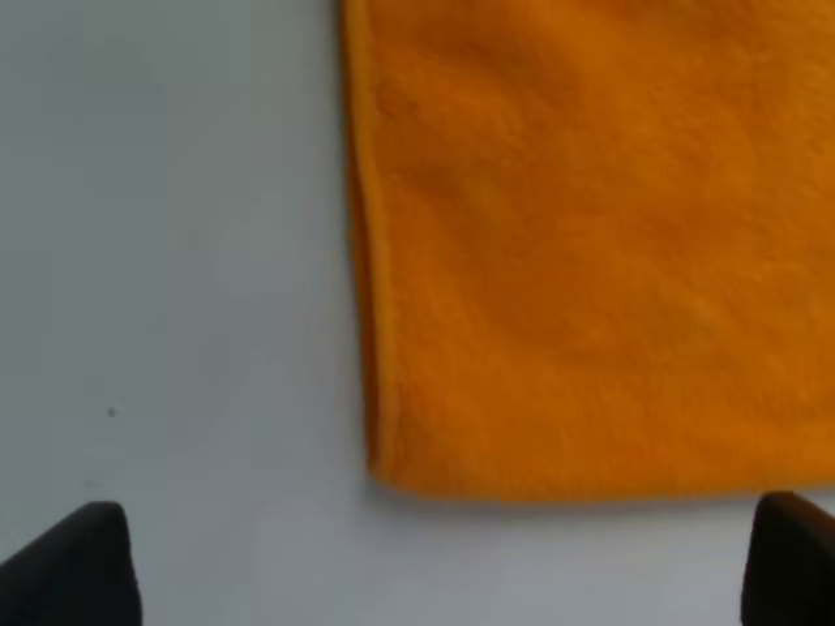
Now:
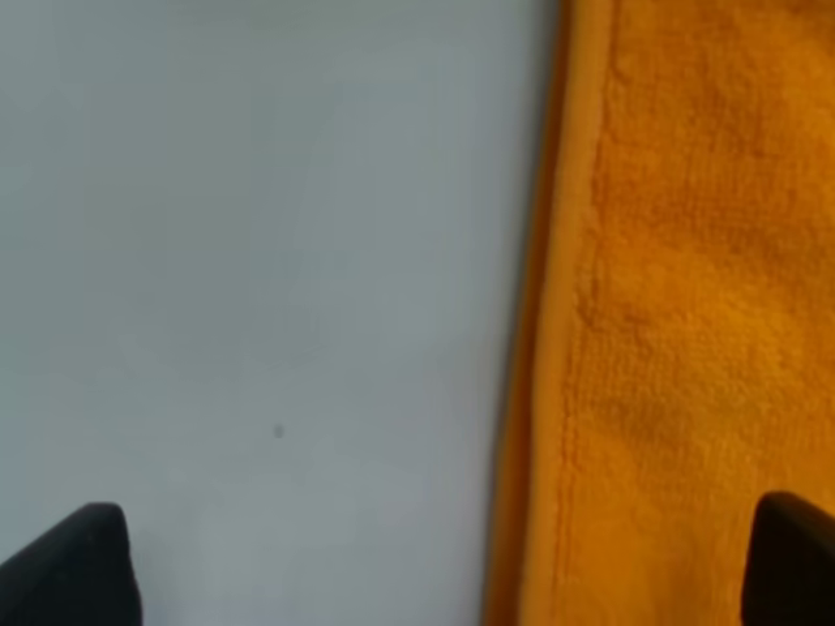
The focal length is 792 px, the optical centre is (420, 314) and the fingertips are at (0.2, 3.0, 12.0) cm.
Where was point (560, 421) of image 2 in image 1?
[379, 181]
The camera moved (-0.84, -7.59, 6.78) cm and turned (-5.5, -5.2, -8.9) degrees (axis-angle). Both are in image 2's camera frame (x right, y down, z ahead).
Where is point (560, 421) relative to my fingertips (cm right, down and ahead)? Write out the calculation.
Match in image 1: (379, 181)
Lens distortion: small
With the camera's turn undone = (379, 181) rotated by (5.5, 5.2, 8.9) degrees = (478, 102)
Parallax in y = 102 - 421 = -319 px
Pixels from centre = 102 - 314 = -212 px
Depth = (focal length * move down - pixels from centre * move ahead) / parallax = (792 * (-7.59) - (-212) * 6.78) / (-319) = (-6011.28 - (-1437.36)) / (-319) = -4573.92 / (-319) = 14.3 cm
Right of the camera = (x - centre x) * depth / focal length = (560 - 420) * 14.3 / 792 = 2.5 cm
Down from the camera = (y - centre y) * depth / focal length = (421 - 314) * 14.3 / 792 = 1.9 cm
Offset = (right, down, depth) - fingertips = (2.5, 1.9, 14.3) - (0.2, 3.0, 12.0) = (2.3, -1.1, 2.3) cm
Would the fingertips close on that exact spot? no
